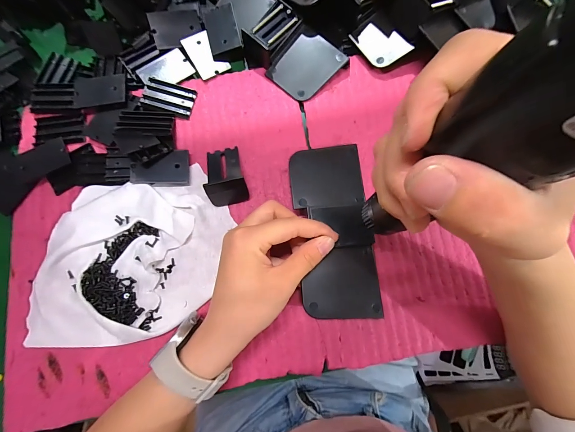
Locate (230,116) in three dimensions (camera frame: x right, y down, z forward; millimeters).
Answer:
(-64, -110, 319)

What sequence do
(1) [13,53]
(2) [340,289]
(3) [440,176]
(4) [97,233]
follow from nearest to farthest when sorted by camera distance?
(3) [440,176], (2) [340,289], (4) [97,233], (1) [13,53]

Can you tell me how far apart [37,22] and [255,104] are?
0.302 meters

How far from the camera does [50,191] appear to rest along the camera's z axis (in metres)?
0.300

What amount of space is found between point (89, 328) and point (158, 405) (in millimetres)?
108

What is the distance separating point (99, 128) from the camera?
307 mm

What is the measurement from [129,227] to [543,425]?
39.9 centimetres

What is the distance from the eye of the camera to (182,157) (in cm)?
29.6

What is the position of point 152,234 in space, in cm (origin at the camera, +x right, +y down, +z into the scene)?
(-13.5, 1.9, 28.7)

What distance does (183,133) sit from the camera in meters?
0.314

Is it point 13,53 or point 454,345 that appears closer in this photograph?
point 454,345

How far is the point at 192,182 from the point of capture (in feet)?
0.988

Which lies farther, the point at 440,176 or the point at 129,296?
the point at 129,296

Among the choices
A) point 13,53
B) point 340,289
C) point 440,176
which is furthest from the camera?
point 13,53

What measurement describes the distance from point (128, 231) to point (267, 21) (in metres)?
0.266

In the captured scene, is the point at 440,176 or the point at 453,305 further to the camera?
the point at 453,305

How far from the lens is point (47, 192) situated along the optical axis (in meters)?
0.300

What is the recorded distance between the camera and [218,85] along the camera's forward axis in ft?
1.069

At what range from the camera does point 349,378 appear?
0.426 metres

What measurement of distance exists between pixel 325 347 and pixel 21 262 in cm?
30.9

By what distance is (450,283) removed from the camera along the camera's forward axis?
0.273 metres

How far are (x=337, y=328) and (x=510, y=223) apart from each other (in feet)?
0.690

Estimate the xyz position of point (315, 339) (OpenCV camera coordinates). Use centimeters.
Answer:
(2.6, 11.4, 26.5)
